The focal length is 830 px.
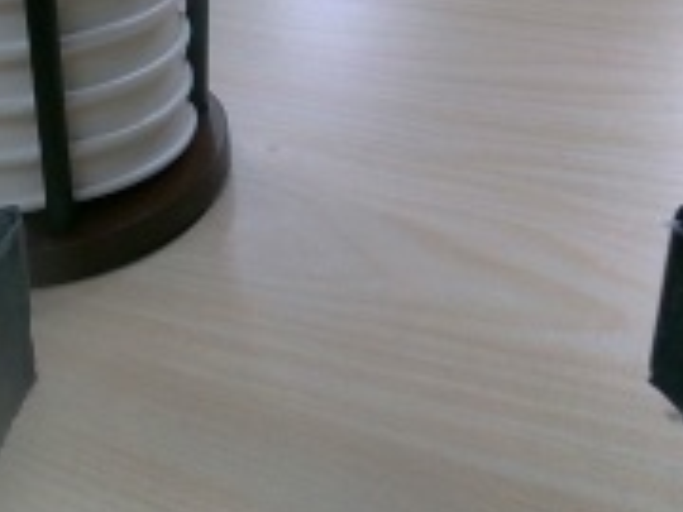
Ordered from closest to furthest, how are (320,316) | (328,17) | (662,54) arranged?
(320,316)
(662,54)
(328,17)

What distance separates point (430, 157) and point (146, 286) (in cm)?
9.5

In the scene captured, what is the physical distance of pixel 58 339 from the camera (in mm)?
186

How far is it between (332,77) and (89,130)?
0.119 metres

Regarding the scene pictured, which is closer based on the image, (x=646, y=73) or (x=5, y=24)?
(x=5, y=24)

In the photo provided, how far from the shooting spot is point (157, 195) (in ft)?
0.688

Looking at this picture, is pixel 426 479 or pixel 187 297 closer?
pixel 426 479

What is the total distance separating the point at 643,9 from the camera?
0.336 meters

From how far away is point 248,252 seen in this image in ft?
0.693

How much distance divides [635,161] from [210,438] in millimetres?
152

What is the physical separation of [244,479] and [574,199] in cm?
12.4

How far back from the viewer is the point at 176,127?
21.5 centimetres

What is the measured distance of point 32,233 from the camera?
19.6 cm

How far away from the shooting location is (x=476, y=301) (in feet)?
0.648

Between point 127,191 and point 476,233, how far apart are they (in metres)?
0.091

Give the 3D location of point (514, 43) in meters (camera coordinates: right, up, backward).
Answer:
(0.064, 0.080, -0.311)

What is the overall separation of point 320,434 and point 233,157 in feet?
0.353

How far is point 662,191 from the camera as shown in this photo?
233 mm

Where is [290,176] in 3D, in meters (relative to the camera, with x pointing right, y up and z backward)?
(-0.015, 0.024, -0.240)

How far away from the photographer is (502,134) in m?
0.258

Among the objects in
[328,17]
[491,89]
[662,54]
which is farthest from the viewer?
[328,17]

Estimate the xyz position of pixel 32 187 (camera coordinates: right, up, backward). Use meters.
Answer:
(-0.075, 0.016, -0.192)
